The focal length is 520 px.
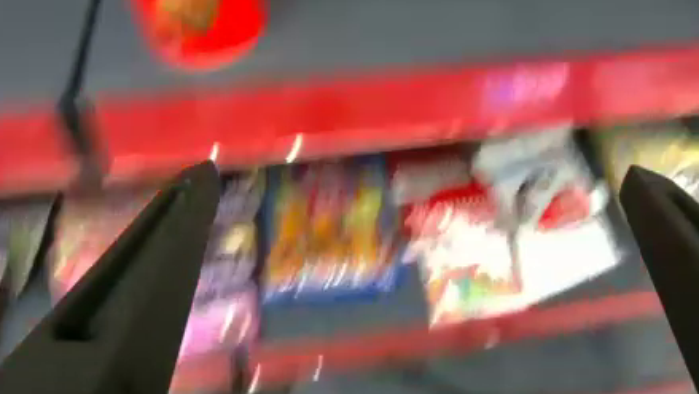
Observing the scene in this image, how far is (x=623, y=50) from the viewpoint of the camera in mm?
290

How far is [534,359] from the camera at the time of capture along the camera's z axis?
0.987 metres

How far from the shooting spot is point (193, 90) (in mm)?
280

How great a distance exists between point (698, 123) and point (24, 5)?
0.858 meters

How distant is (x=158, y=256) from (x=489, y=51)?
242mm

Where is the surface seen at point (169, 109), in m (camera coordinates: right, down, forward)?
(-0.094, -0.046, 0.280)

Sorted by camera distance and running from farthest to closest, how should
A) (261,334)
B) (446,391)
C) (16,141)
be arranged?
(446,391), (261,334), (16,141)

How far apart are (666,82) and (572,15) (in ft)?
0.224

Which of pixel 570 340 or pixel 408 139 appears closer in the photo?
pixel 408 139

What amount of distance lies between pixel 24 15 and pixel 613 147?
723mm

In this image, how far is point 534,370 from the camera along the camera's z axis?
38.51 inches

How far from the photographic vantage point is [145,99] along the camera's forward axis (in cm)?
27.7

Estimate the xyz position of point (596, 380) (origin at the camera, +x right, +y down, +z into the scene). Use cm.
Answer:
(47.8, 35.6, 97.3)

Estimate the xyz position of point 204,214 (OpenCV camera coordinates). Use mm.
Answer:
(-33, 4, 119)

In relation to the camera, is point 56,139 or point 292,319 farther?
point 292,319

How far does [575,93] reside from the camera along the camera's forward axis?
0.966ft

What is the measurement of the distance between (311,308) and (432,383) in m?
0.445

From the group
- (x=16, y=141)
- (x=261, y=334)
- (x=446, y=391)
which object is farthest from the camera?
(x=446, y=391)

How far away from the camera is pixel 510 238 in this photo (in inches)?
26.10

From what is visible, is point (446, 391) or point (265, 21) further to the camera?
point (446, 391)

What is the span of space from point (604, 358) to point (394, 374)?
41.9 centimetres

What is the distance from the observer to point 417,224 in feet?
2.150

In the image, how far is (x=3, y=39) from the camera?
12.07 inches
